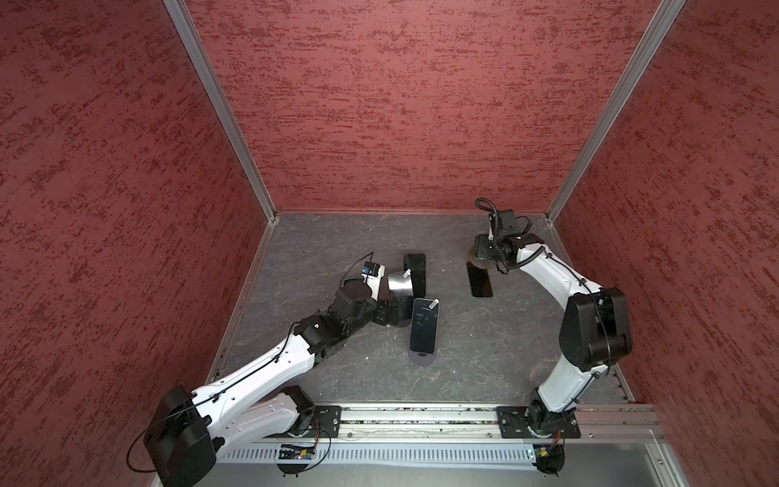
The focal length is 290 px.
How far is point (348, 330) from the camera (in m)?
0.607
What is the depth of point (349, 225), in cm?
119.8
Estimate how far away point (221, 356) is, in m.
0.914
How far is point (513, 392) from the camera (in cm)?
80.8
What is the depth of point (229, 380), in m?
0.456
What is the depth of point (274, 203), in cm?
124.1
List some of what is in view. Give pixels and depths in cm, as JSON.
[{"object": "purple phone stand", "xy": [422, 358], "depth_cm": 86.0}, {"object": "black phone on rear stand", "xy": [417, 263], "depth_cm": 93.8}]
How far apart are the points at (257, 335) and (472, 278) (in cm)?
71.5
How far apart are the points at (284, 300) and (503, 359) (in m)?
0.716
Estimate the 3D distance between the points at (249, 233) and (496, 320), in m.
0.933
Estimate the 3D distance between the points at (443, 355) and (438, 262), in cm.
33.7
